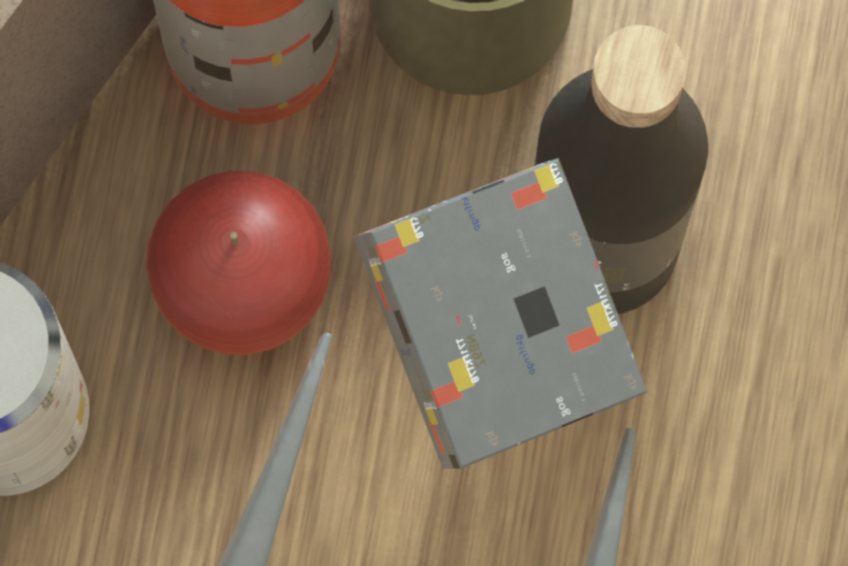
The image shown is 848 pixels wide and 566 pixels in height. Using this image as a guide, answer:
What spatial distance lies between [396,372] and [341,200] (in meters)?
0.07

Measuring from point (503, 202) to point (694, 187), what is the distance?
0.11m

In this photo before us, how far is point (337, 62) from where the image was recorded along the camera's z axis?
140.3 centimetres

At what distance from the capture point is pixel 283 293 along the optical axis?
4.342ft

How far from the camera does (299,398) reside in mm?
1148

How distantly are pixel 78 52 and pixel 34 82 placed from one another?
3.5 centimetres

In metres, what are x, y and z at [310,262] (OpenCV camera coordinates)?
(-0.042, -0.008, 1.329)

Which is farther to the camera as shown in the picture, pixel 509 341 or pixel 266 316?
pixel 266 316

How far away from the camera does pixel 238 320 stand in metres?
1.32

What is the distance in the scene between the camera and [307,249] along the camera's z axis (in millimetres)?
1329

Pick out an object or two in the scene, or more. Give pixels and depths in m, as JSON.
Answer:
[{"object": "bottle", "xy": [630, 158], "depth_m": 1.209}]

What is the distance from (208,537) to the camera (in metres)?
1.36

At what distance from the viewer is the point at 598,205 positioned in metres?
1.24

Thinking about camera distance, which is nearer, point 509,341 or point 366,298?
point 509,341

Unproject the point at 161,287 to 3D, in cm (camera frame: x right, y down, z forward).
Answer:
(-9.8, 0.2, 133.3)

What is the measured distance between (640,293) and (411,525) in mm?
125

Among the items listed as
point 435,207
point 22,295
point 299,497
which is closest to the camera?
point 435,207

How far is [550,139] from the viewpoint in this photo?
1241 millimetres
